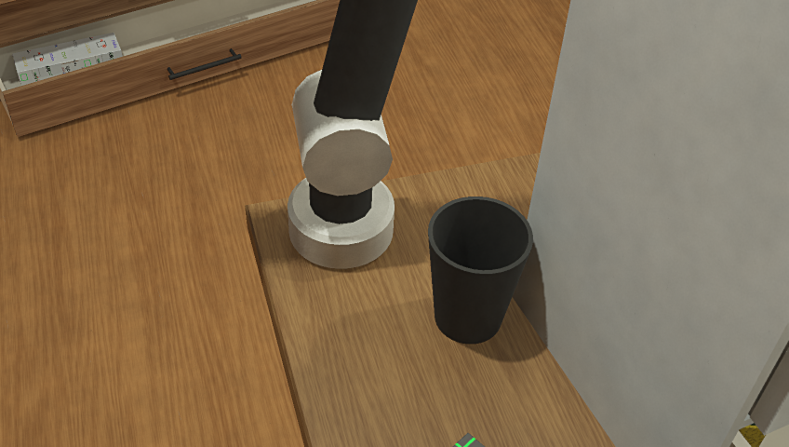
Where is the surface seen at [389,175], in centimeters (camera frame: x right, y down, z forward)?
(-1.0, -9.8, 198.8)

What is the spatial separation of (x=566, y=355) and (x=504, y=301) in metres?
0.058

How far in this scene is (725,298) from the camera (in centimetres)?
48.4

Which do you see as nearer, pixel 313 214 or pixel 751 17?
pixel 751 17

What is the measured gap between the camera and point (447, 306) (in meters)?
0.664

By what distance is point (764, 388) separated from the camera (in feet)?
1.638

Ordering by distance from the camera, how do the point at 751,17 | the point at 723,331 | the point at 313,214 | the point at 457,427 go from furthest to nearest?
the point at 313,214, the point at 457,427, the point at 723,331, the point at 751,17

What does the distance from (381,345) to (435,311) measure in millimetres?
46

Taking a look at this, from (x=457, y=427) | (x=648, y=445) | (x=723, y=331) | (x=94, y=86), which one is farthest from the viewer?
(x=94, y=86)

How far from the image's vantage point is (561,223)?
2.031ft

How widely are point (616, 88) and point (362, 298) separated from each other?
0.274 metres

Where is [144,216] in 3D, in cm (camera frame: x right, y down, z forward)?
(-48.5, -1.4, 188.3)

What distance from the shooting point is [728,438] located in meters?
0.522

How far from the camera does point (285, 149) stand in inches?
79.91

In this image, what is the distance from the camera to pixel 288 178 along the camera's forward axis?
1971mm

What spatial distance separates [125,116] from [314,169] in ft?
5.007

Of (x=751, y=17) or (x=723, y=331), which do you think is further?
(x=723, y=331)

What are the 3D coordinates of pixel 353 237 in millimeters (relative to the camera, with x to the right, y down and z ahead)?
(-30, 10, 711)

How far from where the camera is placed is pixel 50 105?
1992 mm

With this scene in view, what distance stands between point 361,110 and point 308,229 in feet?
0.378

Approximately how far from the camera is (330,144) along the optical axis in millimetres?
646

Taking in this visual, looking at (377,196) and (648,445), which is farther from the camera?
(377,196)

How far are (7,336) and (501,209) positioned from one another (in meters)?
1.270
